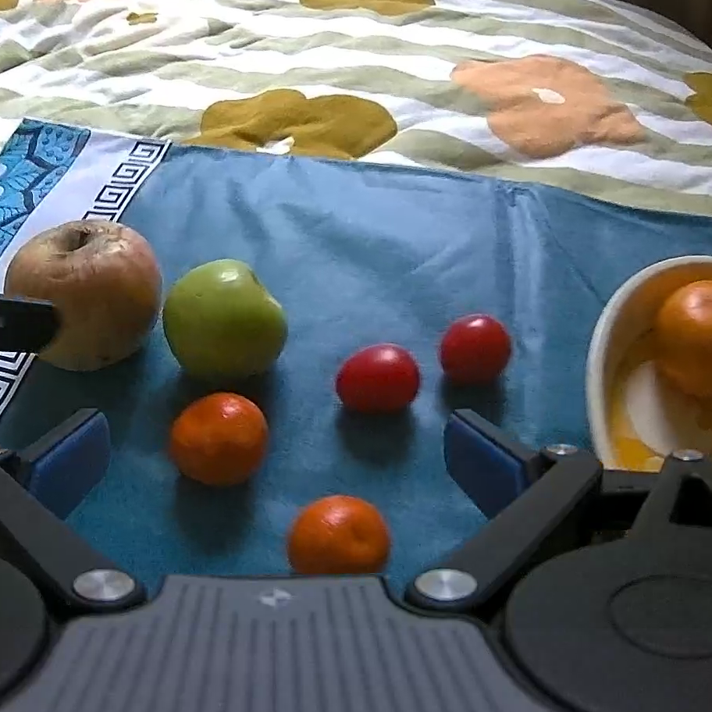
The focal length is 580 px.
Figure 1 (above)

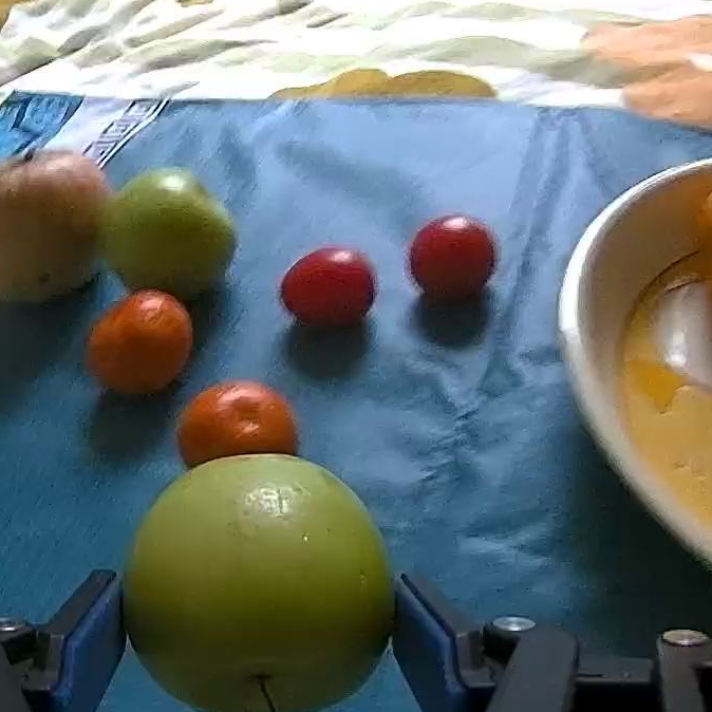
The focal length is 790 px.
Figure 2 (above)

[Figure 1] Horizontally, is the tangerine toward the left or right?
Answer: left
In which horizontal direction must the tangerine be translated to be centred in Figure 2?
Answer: right
